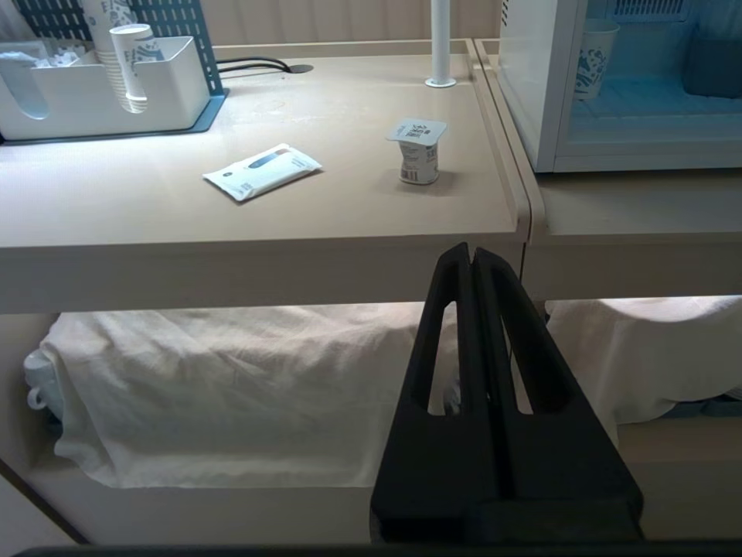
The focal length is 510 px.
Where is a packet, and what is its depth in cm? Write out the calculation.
Location: (257, 175)
Endpoints: (221, 189), (306, 155)
Apparent size = √((306 − 221)² + (189 − 155)²) = 92 px
Real size ≈ 12.1 cm
Distance from the camera = focal length × real size / apparent size = 510 × 12.1 / 92 = 67.1 cm
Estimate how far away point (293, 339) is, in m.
0.86
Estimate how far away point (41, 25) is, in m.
0.74
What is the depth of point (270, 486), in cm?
87.5
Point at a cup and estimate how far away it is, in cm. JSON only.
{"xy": [600, 28], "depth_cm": 64.6}
